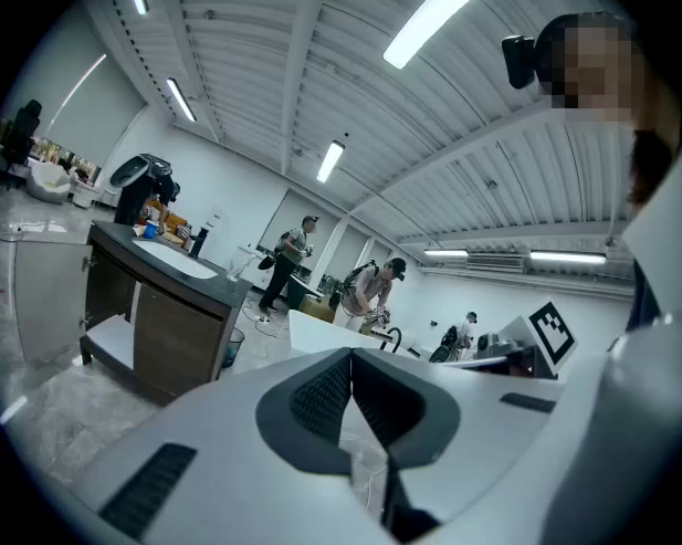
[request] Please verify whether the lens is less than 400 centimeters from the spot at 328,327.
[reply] yes
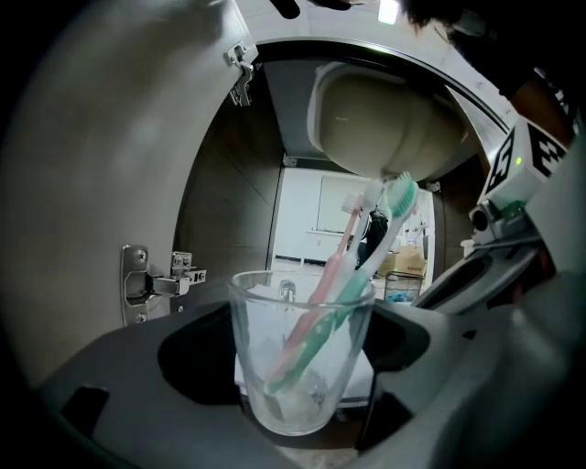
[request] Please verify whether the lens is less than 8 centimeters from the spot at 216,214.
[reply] no
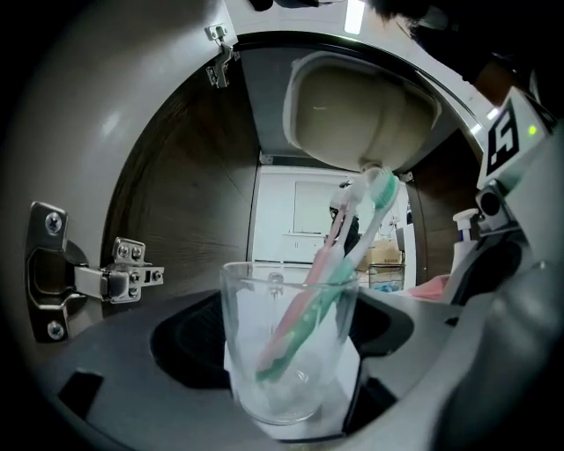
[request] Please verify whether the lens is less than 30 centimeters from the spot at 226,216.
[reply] yes
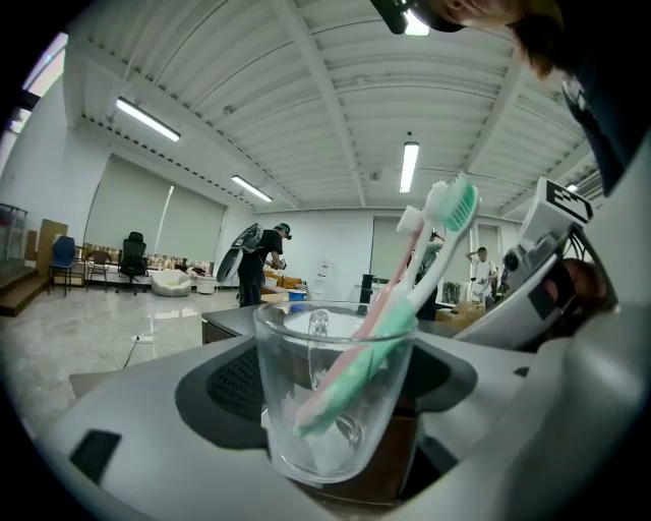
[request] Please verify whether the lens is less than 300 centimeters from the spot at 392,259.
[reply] no
